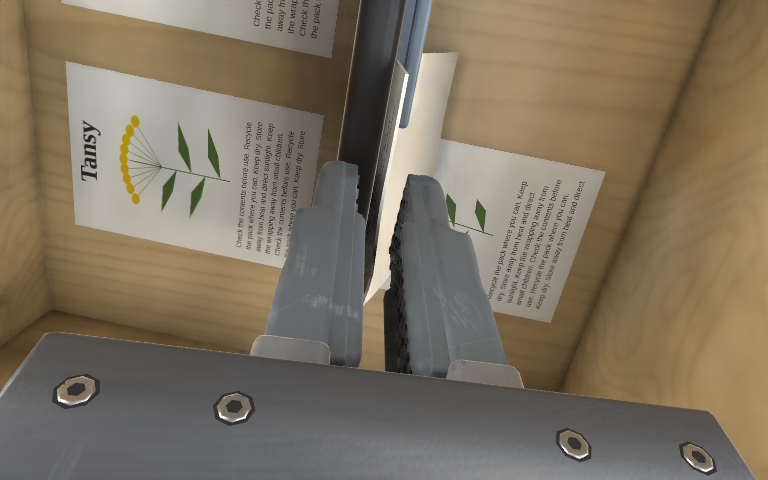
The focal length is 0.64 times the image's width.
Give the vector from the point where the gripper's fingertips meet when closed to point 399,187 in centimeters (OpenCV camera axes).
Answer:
(0.9, -1.3, 6.0)

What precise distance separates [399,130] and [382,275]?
2.62 inches

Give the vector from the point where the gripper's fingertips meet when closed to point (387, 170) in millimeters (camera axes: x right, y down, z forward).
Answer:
(4, -8, -26)

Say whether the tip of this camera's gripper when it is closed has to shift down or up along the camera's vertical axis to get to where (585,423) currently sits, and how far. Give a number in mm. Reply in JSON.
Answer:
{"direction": "down", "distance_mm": 35}

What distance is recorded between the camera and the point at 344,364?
8.4 cm

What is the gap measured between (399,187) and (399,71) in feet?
0.278

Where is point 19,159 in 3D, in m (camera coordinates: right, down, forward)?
(-0.213, -0.047, 0.289)

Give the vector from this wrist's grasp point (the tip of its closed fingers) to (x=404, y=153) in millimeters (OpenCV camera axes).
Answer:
(11, -26, 54)

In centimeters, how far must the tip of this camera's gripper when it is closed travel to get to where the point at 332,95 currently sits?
14.1

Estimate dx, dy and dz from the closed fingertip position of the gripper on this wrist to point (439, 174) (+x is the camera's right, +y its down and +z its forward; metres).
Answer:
(0.035, -0.028, 0.130)

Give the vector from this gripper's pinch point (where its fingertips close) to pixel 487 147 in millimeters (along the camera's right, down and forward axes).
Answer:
(61, -42, 123)

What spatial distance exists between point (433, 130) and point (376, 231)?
127 mm

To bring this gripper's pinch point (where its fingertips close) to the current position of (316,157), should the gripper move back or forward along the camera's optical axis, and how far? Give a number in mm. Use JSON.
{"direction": "forward", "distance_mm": 133}

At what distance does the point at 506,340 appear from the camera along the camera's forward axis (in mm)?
322

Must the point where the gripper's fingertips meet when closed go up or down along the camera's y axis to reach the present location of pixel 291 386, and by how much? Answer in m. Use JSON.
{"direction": "down", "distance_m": 0.028}

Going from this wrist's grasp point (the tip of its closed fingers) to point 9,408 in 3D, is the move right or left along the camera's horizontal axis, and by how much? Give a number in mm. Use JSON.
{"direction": "left", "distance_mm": 38}

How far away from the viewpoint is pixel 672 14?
244 mm

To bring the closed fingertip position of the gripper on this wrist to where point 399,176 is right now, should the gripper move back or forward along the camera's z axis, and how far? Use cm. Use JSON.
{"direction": "forward", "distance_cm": 5.6}

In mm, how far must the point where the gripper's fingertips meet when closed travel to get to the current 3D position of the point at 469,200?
145

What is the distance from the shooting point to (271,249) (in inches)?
12.25
